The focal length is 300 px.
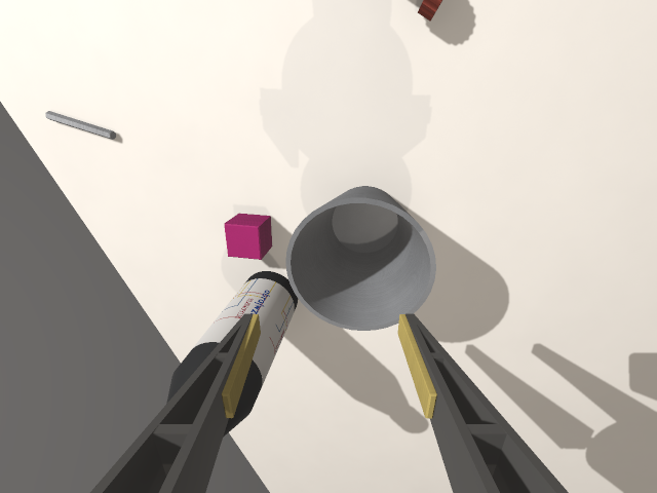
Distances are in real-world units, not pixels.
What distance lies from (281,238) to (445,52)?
0.19 metres

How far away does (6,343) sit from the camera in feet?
1.14

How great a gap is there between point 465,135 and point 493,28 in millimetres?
65

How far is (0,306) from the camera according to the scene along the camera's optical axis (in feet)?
1.15

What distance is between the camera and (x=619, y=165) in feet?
0.69

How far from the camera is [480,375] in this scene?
0.30m

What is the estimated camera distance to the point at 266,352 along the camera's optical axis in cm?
21.8

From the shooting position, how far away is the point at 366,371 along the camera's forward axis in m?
0.33

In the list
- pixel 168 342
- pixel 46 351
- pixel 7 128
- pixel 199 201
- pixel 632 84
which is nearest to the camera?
pixel 632 84

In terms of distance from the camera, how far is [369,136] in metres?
0.23

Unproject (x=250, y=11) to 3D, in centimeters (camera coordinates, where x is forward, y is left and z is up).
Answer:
(20.8, 5.4, 16.5)

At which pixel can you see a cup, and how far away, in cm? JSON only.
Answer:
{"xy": [360, 261], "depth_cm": 25.3}

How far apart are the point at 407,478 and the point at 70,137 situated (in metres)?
0.54

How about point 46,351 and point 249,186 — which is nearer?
point 249,186

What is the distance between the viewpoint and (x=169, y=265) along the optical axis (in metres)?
0.31

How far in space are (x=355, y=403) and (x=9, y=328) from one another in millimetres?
422

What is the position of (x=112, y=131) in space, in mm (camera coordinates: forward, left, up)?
(255, 187, 99)

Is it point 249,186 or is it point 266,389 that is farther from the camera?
point 266,389

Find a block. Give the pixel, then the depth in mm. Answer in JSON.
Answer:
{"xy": [248, 235], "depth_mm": 245}
